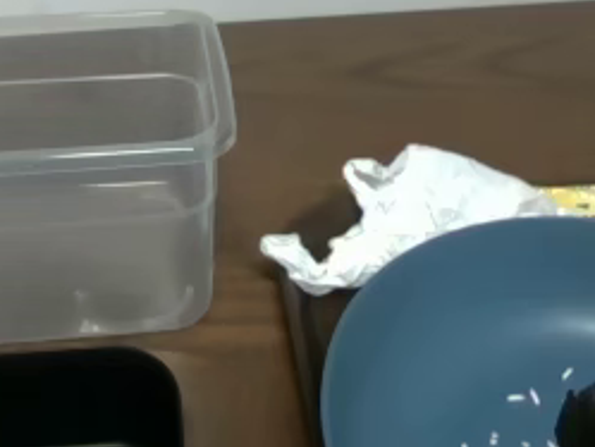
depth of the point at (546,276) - 0.328 m.
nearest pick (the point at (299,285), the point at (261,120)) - The point at (299,285).
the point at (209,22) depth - 0.361 m.
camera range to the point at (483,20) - 0.620 m.
